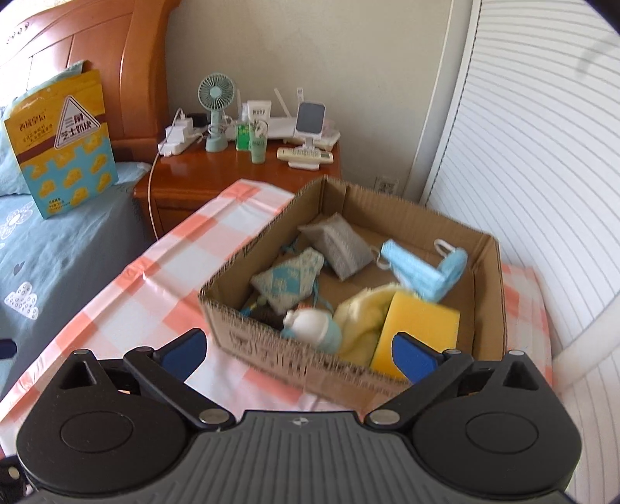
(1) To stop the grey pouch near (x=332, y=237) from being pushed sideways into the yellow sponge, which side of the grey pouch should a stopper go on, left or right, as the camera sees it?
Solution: Right.
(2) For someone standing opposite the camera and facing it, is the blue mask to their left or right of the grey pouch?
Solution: Left.
